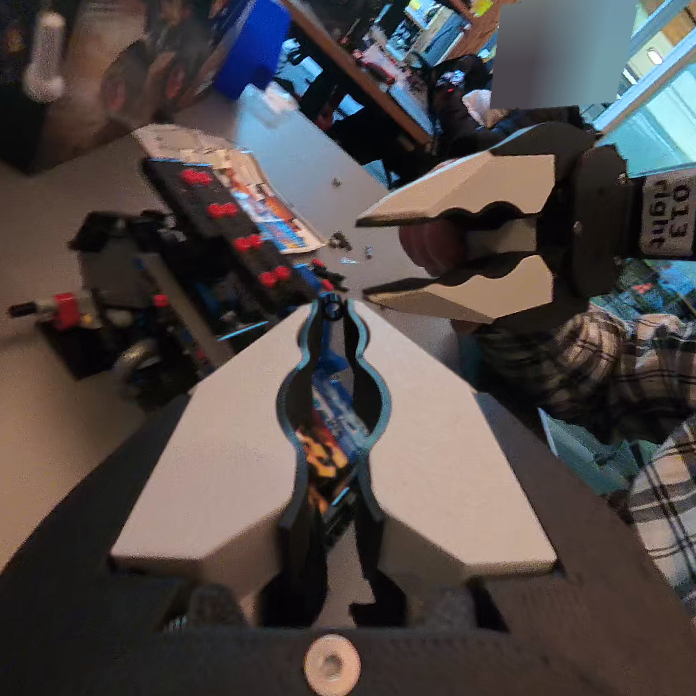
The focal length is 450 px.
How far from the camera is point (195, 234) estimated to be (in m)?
0.160

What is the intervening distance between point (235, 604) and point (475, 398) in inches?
2.36

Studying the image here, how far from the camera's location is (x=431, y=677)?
48 millimetres

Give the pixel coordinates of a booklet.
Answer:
(263, 205)

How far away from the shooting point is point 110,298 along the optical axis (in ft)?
0.639

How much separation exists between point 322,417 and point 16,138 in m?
0.211

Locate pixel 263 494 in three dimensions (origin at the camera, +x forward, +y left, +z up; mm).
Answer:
(72, 14, -24)

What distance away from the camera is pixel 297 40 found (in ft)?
4.860

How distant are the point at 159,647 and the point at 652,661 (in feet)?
0.187

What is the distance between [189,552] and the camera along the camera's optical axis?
0.064 metres

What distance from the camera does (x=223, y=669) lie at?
0.048m

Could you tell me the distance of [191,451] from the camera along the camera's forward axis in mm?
80

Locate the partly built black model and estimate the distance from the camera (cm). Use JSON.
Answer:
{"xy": [176, 281], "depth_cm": 17.0}

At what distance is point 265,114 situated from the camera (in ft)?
1.710

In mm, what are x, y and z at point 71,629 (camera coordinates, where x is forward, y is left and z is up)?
(54, 35, -35)
